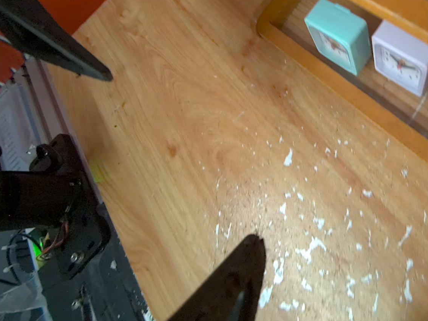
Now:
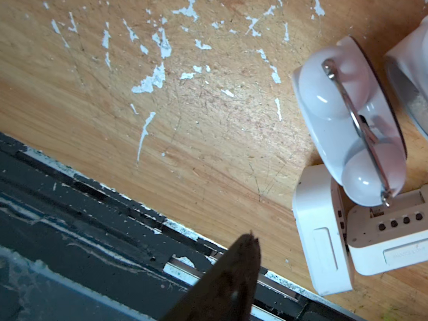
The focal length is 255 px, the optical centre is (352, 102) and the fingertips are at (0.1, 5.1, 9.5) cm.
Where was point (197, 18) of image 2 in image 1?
[310, 262]
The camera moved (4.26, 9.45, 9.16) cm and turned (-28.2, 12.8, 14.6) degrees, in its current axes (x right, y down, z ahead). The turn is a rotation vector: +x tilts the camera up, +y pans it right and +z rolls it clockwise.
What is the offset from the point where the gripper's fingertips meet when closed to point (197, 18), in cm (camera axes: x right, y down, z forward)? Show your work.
In image 1: (310, 262)
Lens distortion: small, but non-square pixels can throw off triangulation
Estimated depth ~ 21.2 cm
Right of the camera ~ -12.9 cm
Down from the camera ~ -6.5 cm
Offset = (right, down, depth) - fingertips = (-12.9, -6.5, 21.2) - (0.1, 5.1, 9.5) = (-13.0, -11.6, 11.7) cm
Is that point where the fingertips would close? no
